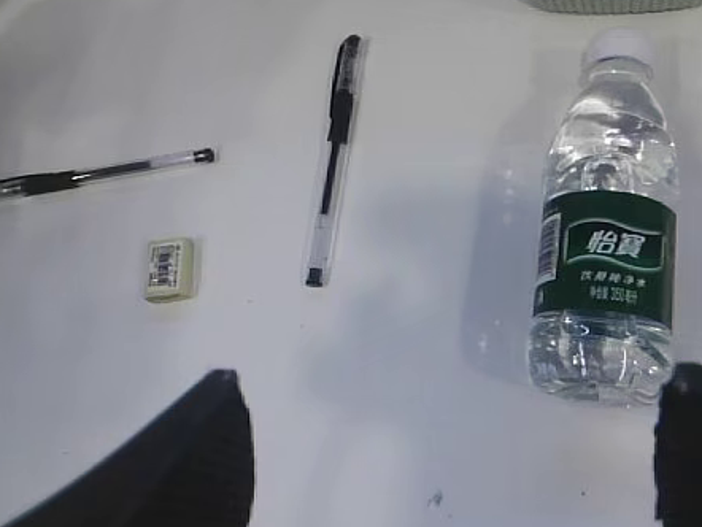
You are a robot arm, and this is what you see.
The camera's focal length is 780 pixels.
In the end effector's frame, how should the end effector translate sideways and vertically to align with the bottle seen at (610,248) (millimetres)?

Shift 71 mm right and 69 mm down.

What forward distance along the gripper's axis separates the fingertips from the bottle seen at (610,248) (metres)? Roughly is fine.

Estimated 0.19 m.

